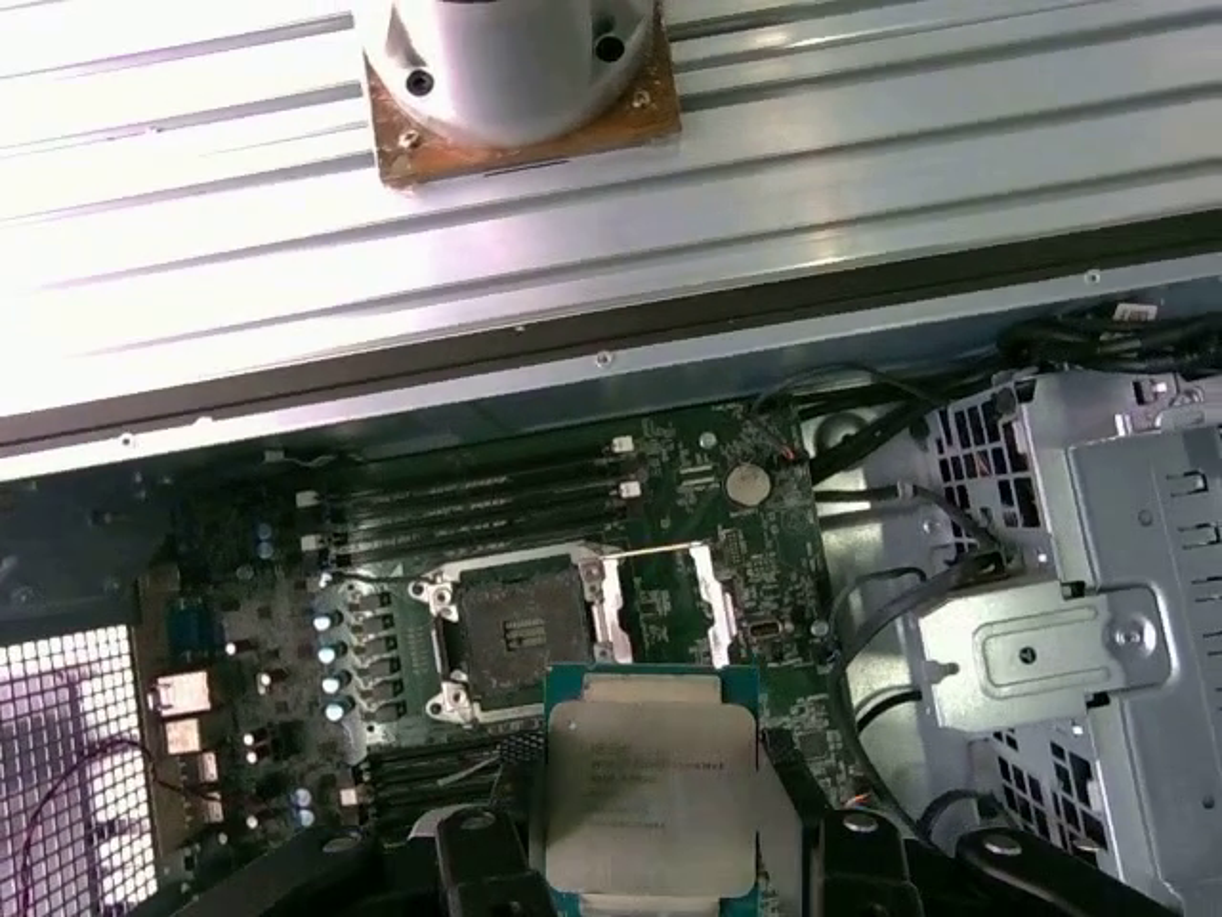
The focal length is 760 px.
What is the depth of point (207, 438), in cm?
21.3
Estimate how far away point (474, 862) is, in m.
0.098
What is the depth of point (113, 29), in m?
0.410
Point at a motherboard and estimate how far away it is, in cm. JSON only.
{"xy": [367, 616], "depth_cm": 35.4}
